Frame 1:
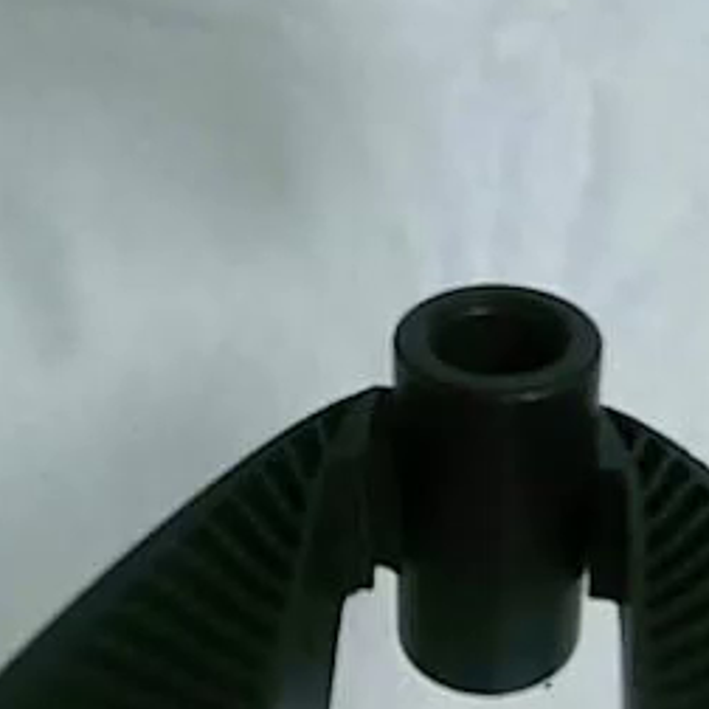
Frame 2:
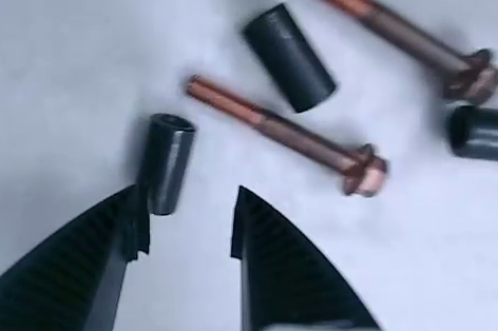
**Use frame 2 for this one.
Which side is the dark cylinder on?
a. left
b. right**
a

